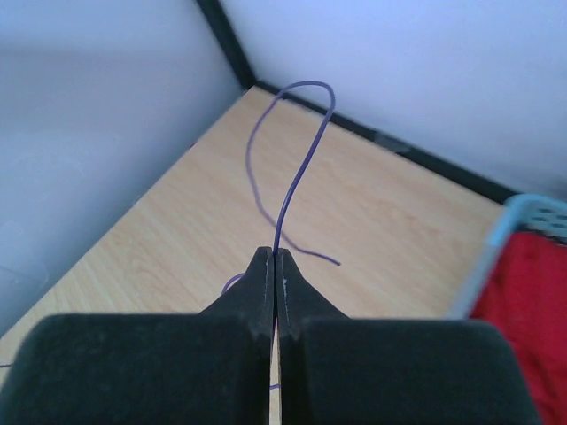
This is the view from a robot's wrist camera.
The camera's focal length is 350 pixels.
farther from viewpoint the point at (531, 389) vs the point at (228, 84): the point at (228, 84)
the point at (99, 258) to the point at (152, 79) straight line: 30.4 cm
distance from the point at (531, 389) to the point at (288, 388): 33.7 cm
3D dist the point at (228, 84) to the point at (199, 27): 11.8 cm
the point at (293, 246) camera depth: 46.2 cm
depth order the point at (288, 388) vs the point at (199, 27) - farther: the point at (199, 27)
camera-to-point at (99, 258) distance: 56.3 cm
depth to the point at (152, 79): 56.1 cm
